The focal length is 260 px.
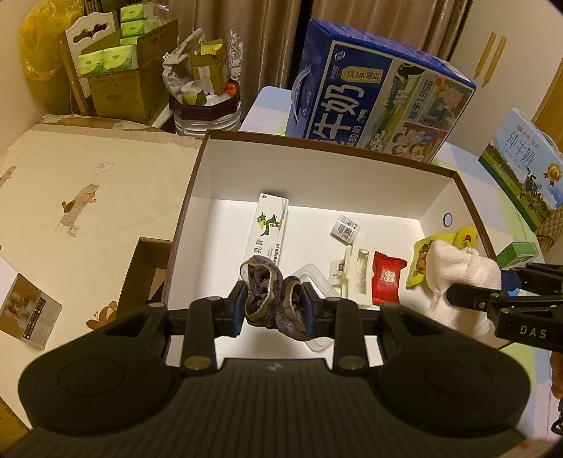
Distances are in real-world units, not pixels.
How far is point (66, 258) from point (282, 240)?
1.977ft

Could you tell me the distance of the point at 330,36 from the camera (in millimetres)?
243

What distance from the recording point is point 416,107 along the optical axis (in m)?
0.34

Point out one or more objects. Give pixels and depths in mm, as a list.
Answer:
- white ointment carton (268,229): 311 mm
- dark purple scrunchie (271,303): 135 mm
- yellow snack bag (421,261): 323 mm
- open brown box (327,146): 285 mm
- small bottle (347,229): 331 mm
- red sachet (387,282): 296 mm

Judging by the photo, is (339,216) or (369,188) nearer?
(369,188)

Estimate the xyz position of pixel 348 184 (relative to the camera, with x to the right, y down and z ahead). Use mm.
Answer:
(96, -51, 331)

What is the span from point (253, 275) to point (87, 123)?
45.82 inches

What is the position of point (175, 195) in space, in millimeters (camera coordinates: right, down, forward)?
(-283, -80, 709)

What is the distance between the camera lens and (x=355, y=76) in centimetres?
29.0

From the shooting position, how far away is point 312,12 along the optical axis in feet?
3.39

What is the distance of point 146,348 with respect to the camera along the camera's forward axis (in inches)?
2.43

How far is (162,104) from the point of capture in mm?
1006

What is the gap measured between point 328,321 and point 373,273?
0.727 feet

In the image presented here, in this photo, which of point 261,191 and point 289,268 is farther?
point 261,191

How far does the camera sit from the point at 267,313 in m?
0.13

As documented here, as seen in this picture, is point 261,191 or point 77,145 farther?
point 77,145

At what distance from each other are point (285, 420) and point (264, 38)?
153.5 centimetres

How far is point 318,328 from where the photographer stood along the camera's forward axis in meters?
0.10
